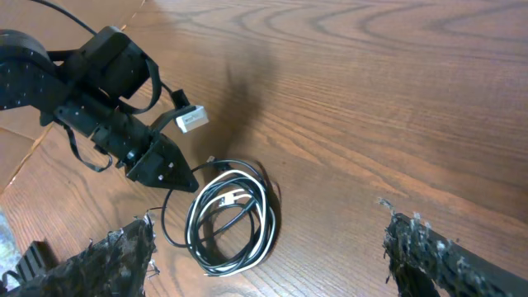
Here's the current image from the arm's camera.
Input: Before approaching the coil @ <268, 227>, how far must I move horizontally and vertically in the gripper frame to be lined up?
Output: 0.008 m right, then 0.166 m down.
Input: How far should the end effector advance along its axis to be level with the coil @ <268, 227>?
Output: About 0.200 m.
